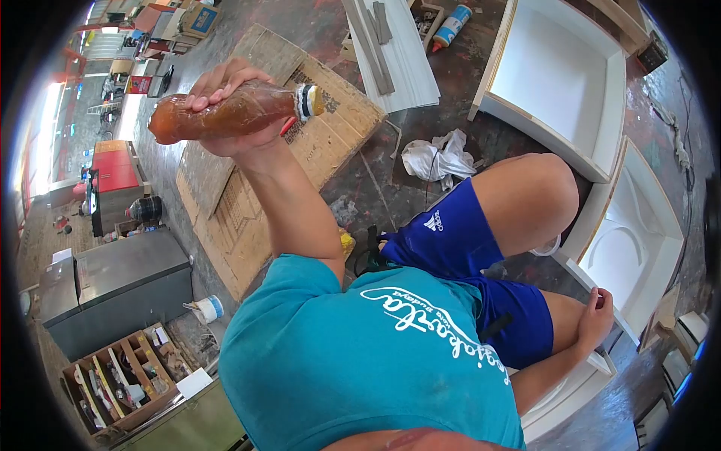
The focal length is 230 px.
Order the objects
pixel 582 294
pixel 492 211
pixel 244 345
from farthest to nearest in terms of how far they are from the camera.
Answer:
pixel 582 294 > pixel 492 211 > pixel 244 345

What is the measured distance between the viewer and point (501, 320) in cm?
42.0

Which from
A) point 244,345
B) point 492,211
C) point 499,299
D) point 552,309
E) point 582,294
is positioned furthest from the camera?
point 582,294

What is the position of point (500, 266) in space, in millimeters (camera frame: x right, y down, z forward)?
(455, 122, 693)

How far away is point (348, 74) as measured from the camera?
0.738m

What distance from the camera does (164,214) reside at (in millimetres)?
1646

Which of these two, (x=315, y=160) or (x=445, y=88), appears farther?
(x=445, y=88)

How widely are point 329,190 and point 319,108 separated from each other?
72.2 centimetres

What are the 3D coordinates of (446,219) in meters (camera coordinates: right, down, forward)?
(0.134, -0.018, 0.379)

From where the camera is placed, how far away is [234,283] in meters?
0.632

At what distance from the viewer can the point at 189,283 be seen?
155.6 centimetres

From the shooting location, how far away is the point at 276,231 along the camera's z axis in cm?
32.1

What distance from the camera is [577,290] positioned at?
1.799ft

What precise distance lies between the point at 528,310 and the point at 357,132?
50.9 centimetres

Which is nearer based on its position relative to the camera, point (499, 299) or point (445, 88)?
point (499, 299)

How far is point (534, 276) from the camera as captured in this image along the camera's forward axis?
637 millimetres

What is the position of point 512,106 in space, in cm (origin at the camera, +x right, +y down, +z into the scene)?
(37.3, -31.8, 44.6)

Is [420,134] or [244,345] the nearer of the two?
[244,345]

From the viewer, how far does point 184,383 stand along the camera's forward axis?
1.044 meters

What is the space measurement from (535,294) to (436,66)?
0.754 meters

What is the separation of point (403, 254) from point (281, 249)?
0.241 m

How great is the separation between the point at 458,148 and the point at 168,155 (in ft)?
7.384

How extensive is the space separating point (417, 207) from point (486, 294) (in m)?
0.398
